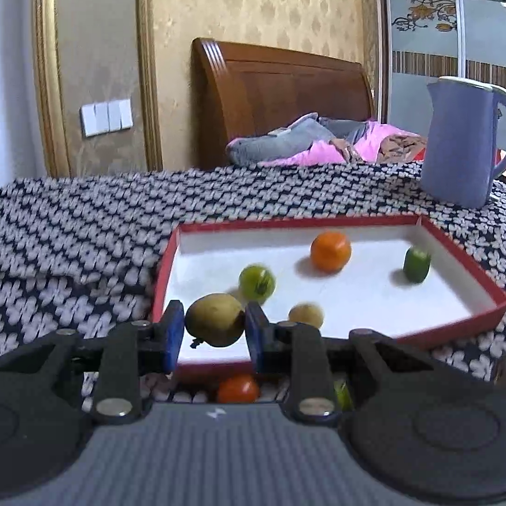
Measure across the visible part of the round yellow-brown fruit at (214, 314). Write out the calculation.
Real span ≈ 2.1 cm
Opposite edges: (214, 293), (215, 347)
Span in the image = √((215 - 214)² + (347 - 293)²) = 54 px
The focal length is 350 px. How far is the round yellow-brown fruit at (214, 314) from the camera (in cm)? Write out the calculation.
Depth = focal length × real span / span in the image = 350 × 2.1 / 54 = 13.6 cm
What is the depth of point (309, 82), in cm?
170.3
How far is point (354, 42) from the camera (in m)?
2.256
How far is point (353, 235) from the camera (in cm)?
39.2
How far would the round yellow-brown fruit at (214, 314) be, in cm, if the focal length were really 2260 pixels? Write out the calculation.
Depth = focal length × real span / span in the image = 2260 × 2.1 / 54 = 87.9 cm
